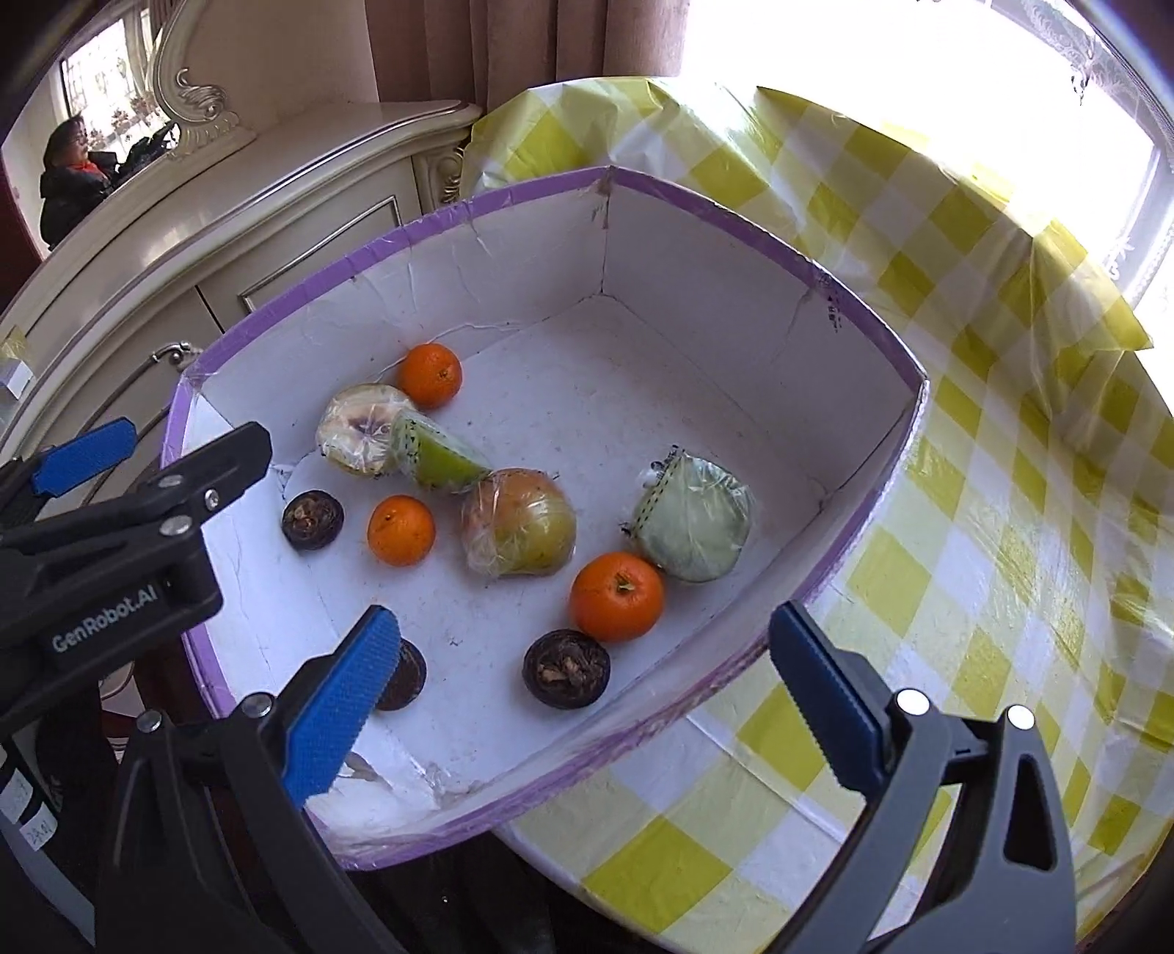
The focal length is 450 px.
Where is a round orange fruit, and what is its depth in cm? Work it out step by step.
Position in the image: (401, 528)
Opposite edges: (400, 494), (400, 566)
Span in pixels = 566 - 494 = 72 px
Physical span ~ 3.8 cm
Distance = focal length * physical span / span in pixels = 450 * 3.8 / 72 = 23.8 cm
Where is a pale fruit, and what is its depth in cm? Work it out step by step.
Position in the image: (515, 518)
Opposite edges: (462, 524), (575, 519)
Span in pixels = sqrt((575 - 462)**2 + (524 - 519)**2) = 113 px
Physical span ~ 5.9 cm
Distance = focal length * physical span / span in pixels = 450 * 5.9 / 113 = 23.5 cm
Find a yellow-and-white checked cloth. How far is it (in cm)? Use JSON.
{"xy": [682, 836], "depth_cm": 17.5}
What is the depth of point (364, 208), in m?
0.40
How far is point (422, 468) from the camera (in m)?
0.22
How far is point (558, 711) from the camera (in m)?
0.21
